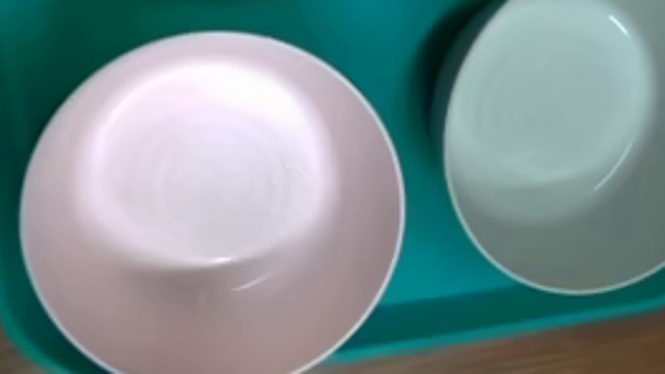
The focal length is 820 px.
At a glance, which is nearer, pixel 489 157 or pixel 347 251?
pixel 347 251

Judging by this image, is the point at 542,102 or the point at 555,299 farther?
the point at 555,299

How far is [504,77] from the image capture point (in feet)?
1.025

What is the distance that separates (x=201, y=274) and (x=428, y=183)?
0.311 feet

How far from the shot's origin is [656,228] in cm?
31.5

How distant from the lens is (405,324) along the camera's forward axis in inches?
13.04

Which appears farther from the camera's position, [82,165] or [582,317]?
[582,317]

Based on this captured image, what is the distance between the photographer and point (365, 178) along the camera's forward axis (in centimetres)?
28.5

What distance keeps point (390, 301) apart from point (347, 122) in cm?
9.3

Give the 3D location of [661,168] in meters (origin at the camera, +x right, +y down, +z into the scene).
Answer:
(0.131, -0.008, 0.323)

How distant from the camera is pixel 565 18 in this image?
0.310 metres

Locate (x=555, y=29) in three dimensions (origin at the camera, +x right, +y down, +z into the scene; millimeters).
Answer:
(85, -60, 311)

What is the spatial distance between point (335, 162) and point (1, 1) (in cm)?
12.4

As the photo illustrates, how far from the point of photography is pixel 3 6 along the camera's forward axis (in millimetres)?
272

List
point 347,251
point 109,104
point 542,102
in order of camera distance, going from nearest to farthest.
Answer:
point 109,104 < point 347,251 < point 542,102

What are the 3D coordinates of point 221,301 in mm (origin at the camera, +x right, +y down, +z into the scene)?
(-41, 42, 304)

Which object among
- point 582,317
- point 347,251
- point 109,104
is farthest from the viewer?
point 582,317

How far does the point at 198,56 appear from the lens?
271mm

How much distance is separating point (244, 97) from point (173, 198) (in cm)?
4.5

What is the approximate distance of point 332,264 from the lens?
299 mm

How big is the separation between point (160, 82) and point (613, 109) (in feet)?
0.585

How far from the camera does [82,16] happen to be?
0.914 feet

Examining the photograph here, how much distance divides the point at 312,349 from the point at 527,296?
0.356ft
